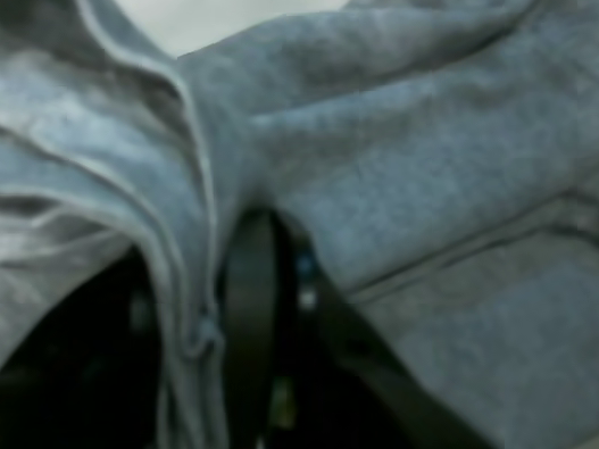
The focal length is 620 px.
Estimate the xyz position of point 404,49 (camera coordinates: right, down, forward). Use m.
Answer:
(0.030, -0.052, 0.196)

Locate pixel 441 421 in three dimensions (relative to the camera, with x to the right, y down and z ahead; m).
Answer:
(0.016, 0.023, 0.073)

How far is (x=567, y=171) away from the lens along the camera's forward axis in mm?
201

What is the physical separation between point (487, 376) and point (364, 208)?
0.066m

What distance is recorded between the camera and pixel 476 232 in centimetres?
19.3

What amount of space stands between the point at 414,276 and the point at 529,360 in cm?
4.7

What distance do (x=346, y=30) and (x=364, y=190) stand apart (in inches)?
1.86

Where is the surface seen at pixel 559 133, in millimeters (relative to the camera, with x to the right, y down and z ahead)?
(78, -27, 201)

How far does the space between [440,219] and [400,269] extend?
0.060ft

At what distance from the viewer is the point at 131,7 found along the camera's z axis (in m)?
0.203

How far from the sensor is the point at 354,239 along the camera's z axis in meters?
0.180

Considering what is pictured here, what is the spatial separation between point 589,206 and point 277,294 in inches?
5.87

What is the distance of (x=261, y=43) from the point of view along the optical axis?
0.598 ft

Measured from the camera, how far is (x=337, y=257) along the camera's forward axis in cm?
17.7

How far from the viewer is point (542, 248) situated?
208 mm

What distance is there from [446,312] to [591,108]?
76mm

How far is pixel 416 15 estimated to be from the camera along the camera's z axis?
0.198 meters

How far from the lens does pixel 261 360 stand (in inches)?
3.71
